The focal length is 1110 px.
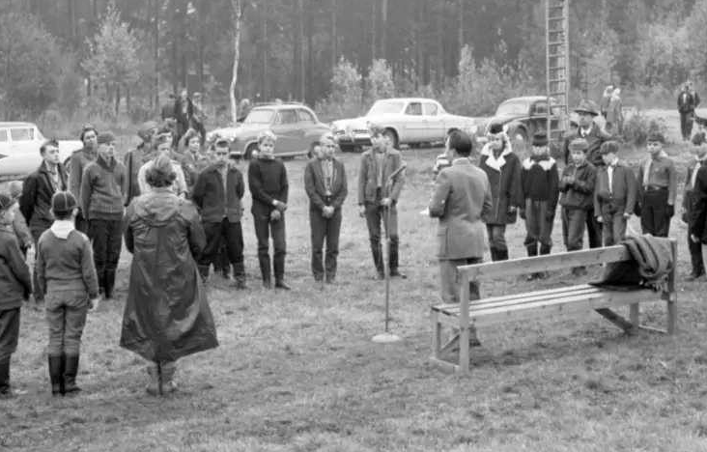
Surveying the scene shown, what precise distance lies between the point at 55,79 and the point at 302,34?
53.4 feet

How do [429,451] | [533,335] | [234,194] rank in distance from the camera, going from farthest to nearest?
[234,194] → [533,335] → [429,451]

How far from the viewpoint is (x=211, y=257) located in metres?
13.3

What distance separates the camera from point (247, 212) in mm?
20685

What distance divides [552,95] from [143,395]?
19.0 meters

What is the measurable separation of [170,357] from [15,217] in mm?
3924

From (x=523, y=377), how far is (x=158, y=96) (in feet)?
163

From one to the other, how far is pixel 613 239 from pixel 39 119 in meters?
37.5

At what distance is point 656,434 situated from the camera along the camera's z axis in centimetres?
690

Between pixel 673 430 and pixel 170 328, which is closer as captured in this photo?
pixel 673 430

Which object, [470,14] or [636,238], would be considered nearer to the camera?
[636,238]

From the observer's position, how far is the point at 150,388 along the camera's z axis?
8711 mm

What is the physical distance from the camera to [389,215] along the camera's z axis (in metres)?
13.5

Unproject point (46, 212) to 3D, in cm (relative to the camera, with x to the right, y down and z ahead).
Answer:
(-337, -14, 1224)

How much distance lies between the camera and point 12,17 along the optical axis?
48797mm

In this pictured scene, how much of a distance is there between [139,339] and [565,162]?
1499 cm

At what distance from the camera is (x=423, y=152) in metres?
30.3

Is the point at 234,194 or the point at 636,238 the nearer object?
the point at 636,238

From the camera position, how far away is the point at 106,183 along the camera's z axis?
12343mm

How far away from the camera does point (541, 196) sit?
511 inches

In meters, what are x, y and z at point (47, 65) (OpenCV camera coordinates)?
(-13.36, -7.03, 48.59)

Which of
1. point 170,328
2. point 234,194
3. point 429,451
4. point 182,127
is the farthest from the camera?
point 182,127

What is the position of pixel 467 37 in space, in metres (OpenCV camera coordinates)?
(6.09, -10.05, 59.18)
